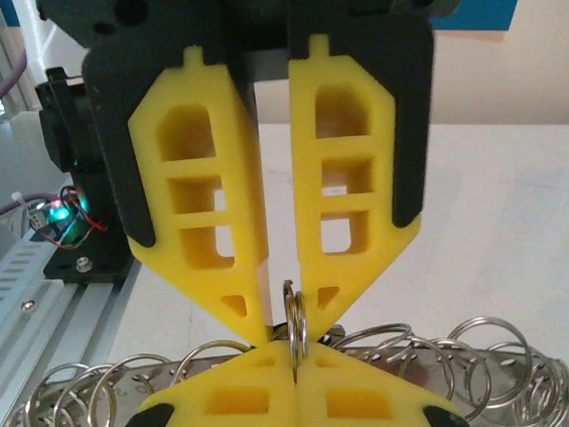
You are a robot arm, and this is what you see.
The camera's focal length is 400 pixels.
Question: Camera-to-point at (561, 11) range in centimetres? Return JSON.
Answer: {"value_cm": 60.2}

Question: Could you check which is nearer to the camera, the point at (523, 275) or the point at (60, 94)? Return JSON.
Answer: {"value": "point at (60, 94)"}

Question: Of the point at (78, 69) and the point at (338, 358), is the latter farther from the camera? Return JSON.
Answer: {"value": false}

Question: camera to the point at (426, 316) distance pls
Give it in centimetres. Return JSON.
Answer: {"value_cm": 31.0}

